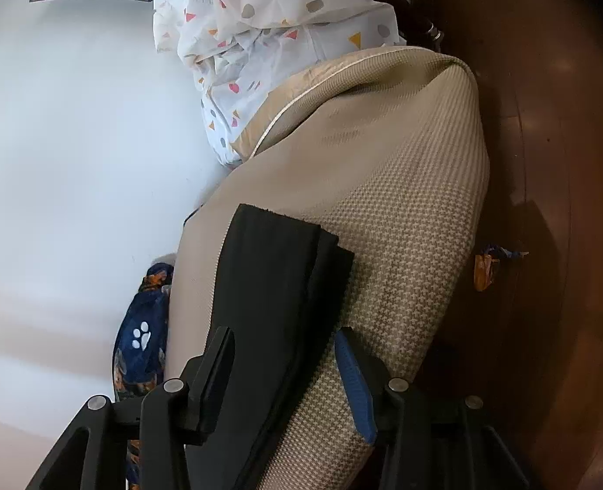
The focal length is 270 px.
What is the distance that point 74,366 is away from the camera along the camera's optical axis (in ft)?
1.832

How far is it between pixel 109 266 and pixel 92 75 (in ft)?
2.030

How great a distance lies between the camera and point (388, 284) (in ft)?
0.372

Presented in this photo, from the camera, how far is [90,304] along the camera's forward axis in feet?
1.947

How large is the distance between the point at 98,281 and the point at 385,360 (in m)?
0.800

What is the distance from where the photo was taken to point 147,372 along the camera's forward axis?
551mm

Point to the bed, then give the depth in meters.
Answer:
(407, 213), 0.122 meters

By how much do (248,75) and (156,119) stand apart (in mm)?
336

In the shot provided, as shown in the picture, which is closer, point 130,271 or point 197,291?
point 197,291

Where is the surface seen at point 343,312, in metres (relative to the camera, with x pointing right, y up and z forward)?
(0.020, -0.031, 0.121)

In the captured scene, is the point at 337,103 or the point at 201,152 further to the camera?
the point at 201,152

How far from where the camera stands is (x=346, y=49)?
0.310m

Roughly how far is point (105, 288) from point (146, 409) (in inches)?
30.30

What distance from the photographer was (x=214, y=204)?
0.412 m

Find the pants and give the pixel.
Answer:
[271, 274]

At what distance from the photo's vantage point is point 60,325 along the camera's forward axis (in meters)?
0.539

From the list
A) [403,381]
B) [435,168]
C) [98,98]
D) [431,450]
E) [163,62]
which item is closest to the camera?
[431,450]

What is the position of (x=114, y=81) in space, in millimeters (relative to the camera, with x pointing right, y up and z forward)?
(-553, 521, 560)

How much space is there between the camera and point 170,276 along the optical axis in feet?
2.215

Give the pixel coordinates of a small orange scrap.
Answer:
(487, 270)
